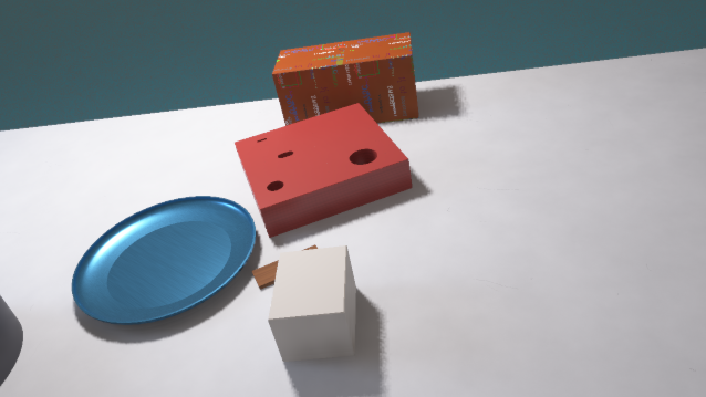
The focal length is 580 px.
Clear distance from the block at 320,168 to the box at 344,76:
1.0 centimeters
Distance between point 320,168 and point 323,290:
21.1 centimeters
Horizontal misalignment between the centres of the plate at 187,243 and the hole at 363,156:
24.3 centimeters
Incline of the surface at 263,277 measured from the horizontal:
1°
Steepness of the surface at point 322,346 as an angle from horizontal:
90°
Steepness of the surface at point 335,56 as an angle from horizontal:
0°
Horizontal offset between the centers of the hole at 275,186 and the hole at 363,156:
10.7 centimeters
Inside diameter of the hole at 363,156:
3.3 centimeters
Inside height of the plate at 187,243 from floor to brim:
1.4 centimeters
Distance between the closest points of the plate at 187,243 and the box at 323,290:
6.0 centimeters
